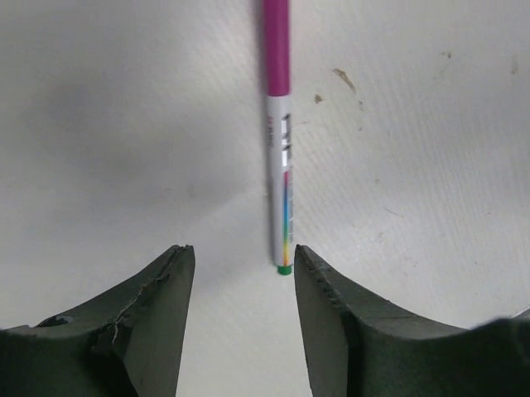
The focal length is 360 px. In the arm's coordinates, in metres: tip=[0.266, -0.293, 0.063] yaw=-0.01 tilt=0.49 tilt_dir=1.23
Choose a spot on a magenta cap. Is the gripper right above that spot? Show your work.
Magenta cap: pixel (273, 57)
Where the gripper would land: (229, 203)
Offset right in the picture: about 0.020 m
Offset up in the picture: about 0.072 m
Picture right, in the arm's axes = (cos(yaw), sin(yaw)) = (cos(-0.01), sin(-0.01)) = (1.000, -0.010)
Picture up, in the arm's axes = (-sin(yaw), cos(yaw)) = (0.010, 1.000)
Move = offset right * picture right + offset up * picture up = 0.020 * (1.000, -0.010) + 0.072 * (0.010, 1.000) = (0.021, 0.072) m
Target = tip + move = (0.266, -0.293) + (0.021, 0.072) = (0.287, -0.221) m
Length of the move = sqrt(0.021^2 + 0.072^2) = 0.075 m
Lined up (within 0.02 m)? 0.075 >= 0.02, so no
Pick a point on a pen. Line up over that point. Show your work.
Pen: pixel (273, 29)
Where the gripper would land: (229, 203)
Offset right in the picture: about 0.019 m
Offset up in the picture: about 0.083 m
Picture right, in the arm's axes = (cos(yaw), sin(yaw)) = (cos(-0.01), sin(-0.01)) = (1.000, -0.010)
Picture up, in the arm's axes = (-sin(yaw), cos(yaw)) = (0.010, 1.000)
Move = offset right * picture right + offset up * picture up = 0.019 * (1.000, -0.010) + 0.083 * (0.010, 1.000) = (0.020, 0.083) m
Target = tip + move = (0.266, -0.293) + (0.020, 0.083) = (0.286, -0.210) m
Length of the move = sqrt(0.020^2 + 0.083^2) = 0.085 m
Already lined up (within 0.02 m)? 0.085 >= 0.02, so no
